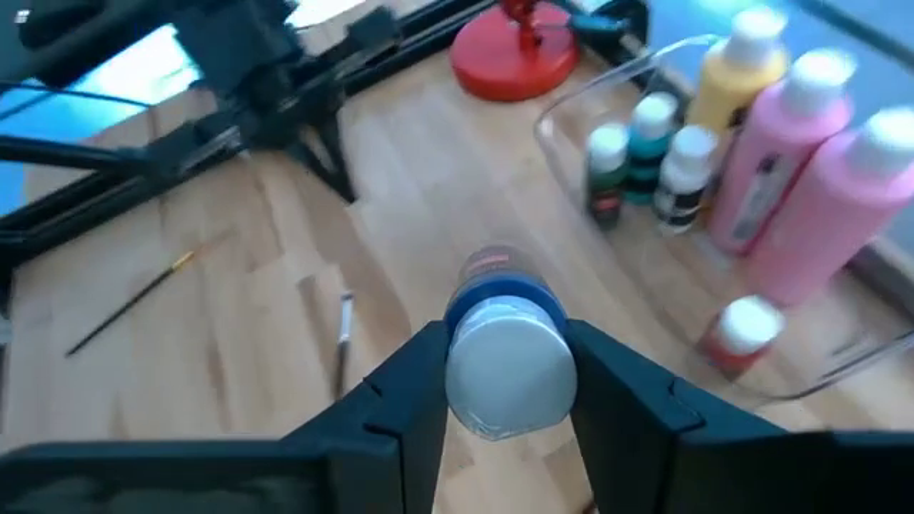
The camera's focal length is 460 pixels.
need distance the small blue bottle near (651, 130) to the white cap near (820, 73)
Looks like 10.8 centimetres.
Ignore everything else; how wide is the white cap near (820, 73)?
3.0 centimetres wide.
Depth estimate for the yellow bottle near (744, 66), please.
It's about 28.3 centimetres away.
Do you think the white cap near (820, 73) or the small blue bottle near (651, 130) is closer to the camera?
The white cap.
